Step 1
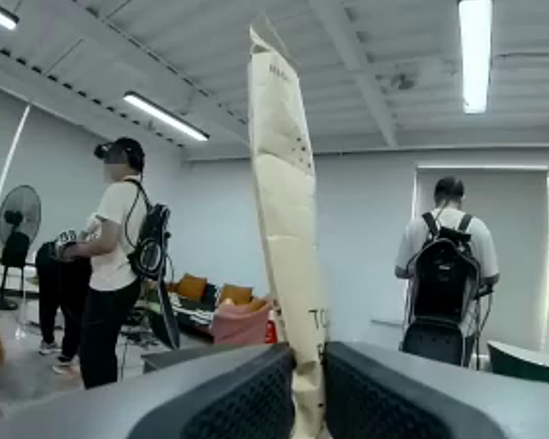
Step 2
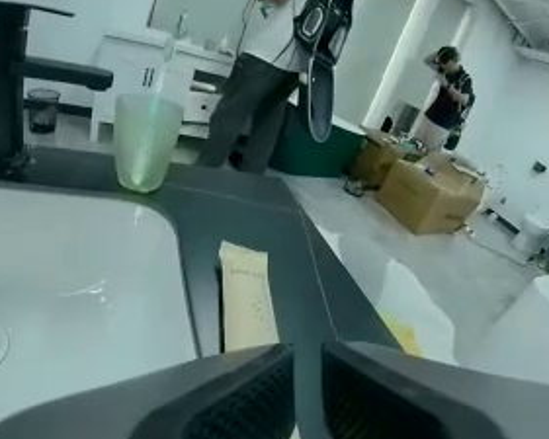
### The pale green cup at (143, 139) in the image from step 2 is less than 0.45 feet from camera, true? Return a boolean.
False

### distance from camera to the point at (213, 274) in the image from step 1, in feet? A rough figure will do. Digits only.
15

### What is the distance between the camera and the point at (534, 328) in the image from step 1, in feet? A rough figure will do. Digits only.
8

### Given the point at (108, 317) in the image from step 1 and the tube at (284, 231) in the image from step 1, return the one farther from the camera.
point at (108, 317) in the image from step 1

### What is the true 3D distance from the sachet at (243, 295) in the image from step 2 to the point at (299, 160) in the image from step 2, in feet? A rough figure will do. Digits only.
8

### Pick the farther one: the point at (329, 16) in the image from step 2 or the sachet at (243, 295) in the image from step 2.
point at (329, 16) in the image from step 2

